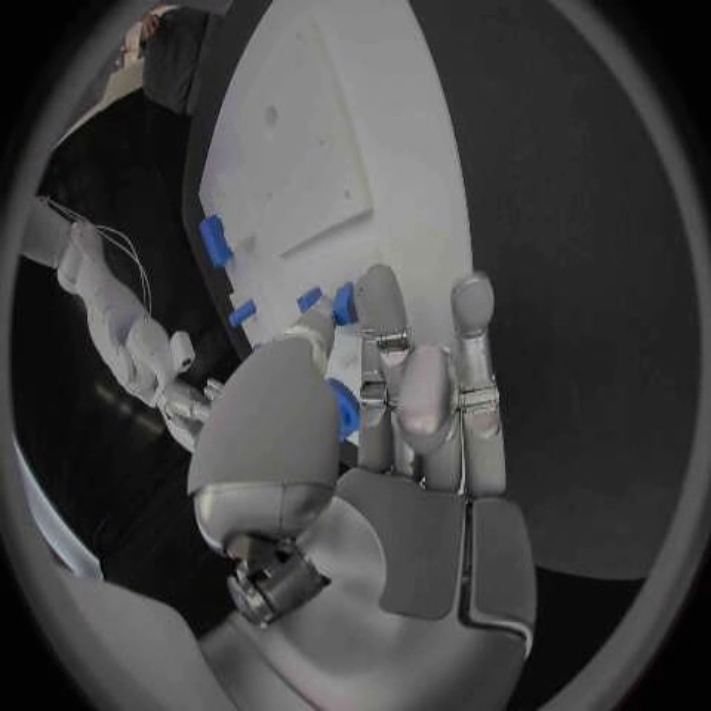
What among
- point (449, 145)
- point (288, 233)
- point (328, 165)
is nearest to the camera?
point (449, 145)

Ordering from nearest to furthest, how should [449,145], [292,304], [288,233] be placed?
[449,145] < [288,233] < [292,304]

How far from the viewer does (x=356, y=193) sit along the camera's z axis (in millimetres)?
92

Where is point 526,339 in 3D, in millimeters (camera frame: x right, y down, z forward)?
(87, -7, 82)

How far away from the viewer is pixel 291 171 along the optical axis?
110 millimetres

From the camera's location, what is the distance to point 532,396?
3.51 inches

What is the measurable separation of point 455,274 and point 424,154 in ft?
0.16

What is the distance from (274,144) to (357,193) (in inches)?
3.19

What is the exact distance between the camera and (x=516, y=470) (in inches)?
4.62

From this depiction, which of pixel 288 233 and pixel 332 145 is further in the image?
pixel 288 233

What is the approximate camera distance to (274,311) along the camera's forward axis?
0.22 meters

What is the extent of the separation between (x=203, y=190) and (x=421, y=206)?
1.104ft

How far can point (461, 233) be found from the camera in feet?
0.27

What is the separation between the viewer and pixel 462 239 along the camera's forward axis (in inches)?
3.24

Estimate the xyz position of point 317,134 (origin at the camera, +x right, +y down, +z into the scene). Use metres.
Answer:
(-0.023, -0.102, 0.087)

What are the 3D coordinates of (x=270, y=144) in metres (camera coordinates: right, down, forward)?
(-0.064, -0.125, 0.108)

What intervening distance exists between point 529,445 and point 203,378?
1255 millimetres

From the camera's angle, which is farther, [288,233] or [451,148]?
[288,233]

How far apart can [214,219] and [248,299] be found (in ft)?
0.34

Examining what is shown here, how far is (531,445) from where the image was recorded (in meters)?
0.10

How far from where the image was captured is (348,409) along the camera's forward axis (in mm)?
197

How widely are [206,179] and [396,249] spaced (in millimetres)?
301
